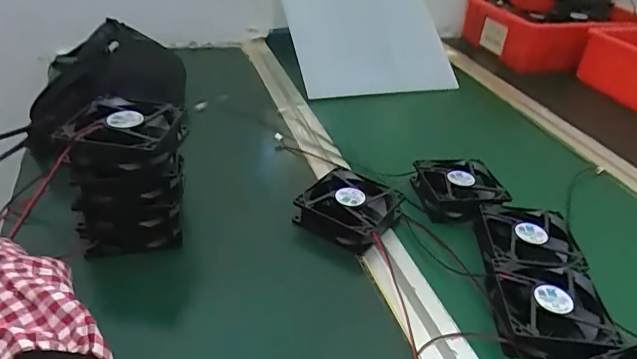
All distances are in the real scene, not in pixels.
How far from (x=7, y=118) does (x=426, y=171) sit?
1.439 ft

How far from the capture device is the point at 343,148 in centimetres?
76.5

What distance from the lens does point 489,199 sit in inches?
18.74

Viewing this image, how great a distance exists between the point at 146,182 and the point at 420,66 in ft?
3.22

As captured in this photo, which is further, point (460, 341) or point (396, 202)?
point (396, 202)

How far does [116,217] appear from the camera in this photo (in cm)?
39.4

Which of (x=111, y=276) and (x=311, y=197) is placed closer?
(x=111, y=276)

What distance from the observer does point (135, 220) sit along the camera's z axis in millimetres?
399

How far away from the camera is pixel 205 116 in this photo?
0.65 m

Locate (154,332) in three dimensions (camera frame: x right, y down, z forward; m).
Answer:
(-0.154, 0.143, 0.455)

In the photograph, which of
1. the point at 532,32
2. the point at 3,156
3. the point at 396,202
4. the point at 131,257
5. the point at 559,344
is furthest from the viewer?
the point at 532,32

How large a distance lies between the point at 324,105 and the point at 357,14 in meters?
0.27

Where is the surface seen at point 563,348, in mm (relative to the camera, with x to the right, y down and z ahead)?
(176, 121, 349)

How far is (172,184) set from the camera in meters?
0.41

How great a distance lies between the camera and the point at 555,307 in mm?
368

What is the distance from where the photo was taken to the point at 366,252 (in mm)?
439

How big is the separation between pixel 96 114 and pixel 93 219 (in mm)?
88

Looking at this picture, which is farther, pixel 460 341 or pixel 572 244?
pixel 572 244

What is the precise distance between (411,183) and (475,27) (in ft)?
1.62

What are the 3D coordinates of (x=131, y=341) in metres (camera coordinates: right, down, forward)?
(-0.174, 0.151, 0.454)

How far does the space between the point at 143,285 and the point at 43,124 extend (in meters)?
0.21

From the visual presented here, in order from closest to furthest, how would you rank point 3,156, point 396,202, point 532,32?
point 396,202 → point 3,156 → point 532,32

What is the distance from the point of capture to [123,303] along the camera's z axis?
17.11 inches
